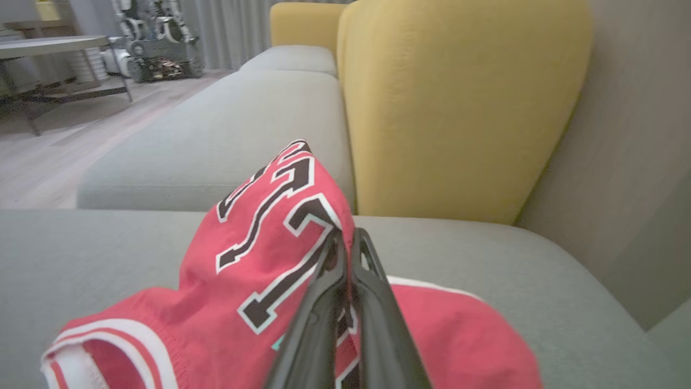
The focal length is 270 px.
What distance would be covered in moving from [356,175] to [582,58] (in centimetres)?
39.2

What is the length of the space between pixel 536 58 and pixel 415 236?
11.02 inches

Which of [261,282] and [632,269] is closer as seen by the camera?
[261,282]

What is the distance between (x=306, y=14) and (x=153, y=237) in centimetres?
261.8

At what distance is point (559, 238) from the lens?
0.44 metres

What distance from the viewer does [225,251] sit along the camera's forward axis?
12.1 centimetres

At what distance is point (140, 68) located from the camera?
252.1 cm

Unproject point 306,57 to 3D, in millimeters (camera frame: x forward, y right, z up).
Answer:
(1796, -269, 1077)

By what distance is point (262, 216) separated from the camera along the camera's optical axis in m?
0.11

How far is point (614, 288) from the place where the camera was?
36.1cm

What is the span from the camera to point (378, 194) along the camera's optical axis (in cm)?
48.0

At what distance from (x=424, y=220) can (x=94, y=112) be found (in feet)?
8.14

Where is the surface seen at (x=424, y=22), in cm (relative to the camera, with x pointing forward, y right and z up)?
(33.0, 9.9, 24.4)

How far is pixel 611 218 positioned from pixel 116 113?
2.56 m

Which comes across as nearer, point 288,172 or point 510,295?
point 288,172

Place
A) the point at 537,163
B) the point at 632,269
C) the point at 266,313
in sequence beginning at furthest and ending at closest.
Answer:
the point at 537,163
the point at 632,269
the point at 266,313

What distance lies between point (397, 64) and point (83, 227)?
0.47 m

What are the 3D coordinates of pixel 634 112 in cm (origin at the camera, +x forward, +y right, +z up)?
(32.2, 37.0, 13.3)

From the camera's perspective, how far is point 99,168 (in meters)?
0.51

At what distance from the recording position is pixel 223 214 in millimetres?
134

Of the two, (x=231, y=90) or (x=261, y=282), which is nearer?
(x=261, y=282)

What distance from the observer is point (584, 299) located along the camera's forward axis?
0.29 m

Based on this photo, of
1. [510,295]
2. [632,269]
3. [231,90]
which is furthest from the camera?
[231,90]
